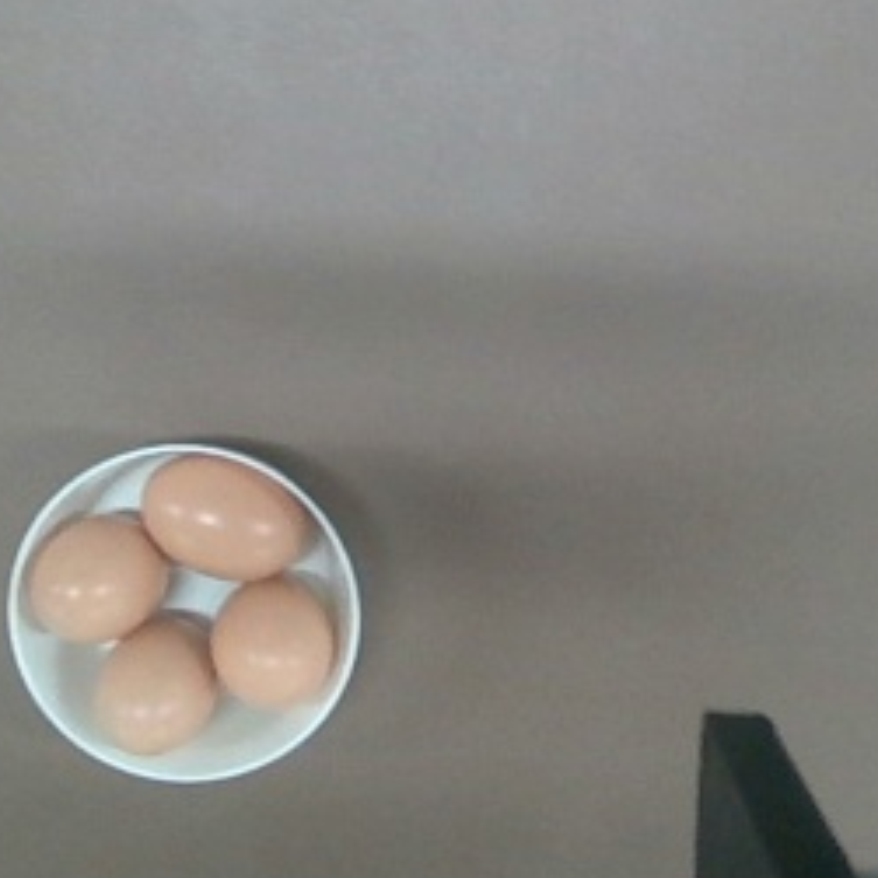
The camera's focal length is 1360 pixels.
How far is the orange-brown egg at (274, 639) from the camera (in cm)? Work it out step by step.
Real size: about 4.3 cm
Opposite edges: (274, 578), (274, 708)
Size in pixels = 708 - 578 = 130 px
Distance from the camera = focal length * real size / size in pixels = 1360 * 4.3 / 130 = 45.0 cm
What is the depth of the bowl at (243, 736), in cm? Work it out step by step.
Real size: about 12.0 cm
Opposite edges: (8, 613), (358, 613)
Size in pixels = 358 - 8 = 350 px
Distance from the camera = focal length * real size / size in pixels = 1360 * 12.0 / 350 = 46.6 cm
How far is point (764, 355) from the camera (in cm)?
49.2
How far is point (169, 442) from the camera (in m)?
0.497
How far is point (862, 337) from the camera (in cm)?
49.1
